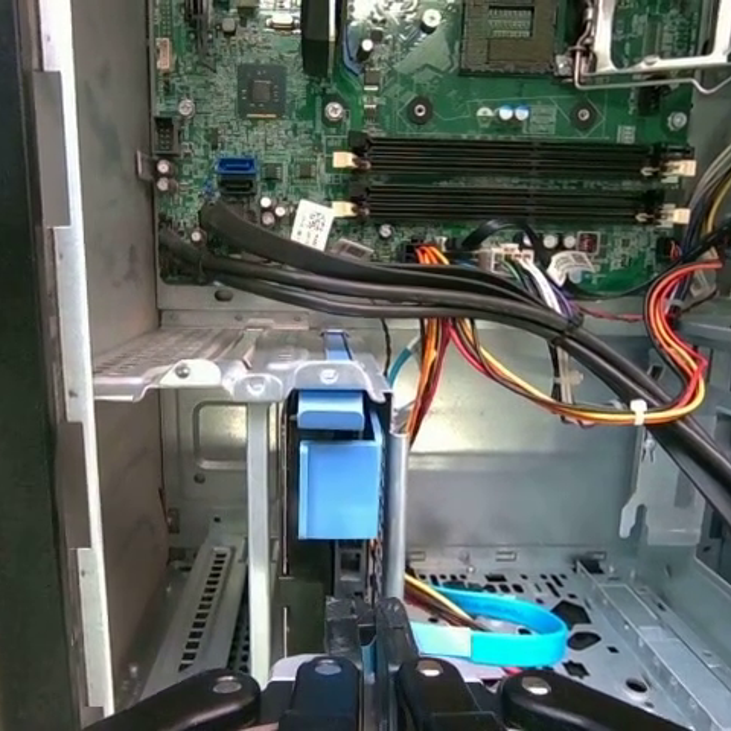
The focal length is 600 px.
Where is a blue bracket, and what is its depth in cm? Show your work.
Location: (338, 478)
Endpoints: (340, 390), (340, 538)
Size in pixels = 538 - 390 = 148 px
Physical size ~ 4.0 cm
Distance = focal length * physical size / size in pixels = 600 * 4.0 / 148 = 16.2 cm
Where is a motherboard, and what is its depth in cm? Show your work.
Location: (376, 125)
Endpoints: (156, 146), (686, 146)
Size in pixels = 686 - 156 = 530 px
Physical size ~ 23.7 cm
Distance = focal length * physical size / size in pixels = 600 * 23.7 / 530 = 26.8 cm
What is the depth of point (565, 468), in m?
0.33
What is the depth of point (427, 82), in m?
0.27
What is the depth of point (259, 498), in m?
0.16
